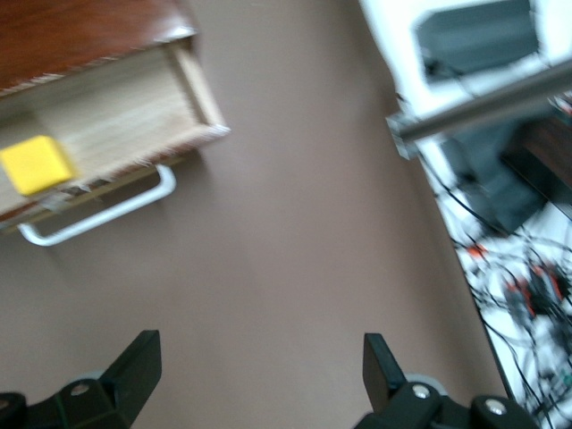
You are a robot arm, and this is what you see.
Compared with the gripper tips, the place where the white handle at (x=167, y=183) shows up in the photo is higher.
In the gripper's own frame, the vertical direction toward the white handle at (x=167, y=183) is up.
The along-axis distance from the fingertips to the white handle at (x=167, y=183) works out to 25.0cm.
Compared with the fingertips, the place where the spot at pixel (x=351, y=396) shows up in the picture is lower.
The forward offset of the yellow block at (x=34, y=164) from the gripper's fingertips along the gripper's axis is 19.7cm.
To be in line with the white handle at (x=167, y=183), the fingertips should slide 12.7cm left.
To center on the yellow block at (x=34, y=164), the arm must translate left.
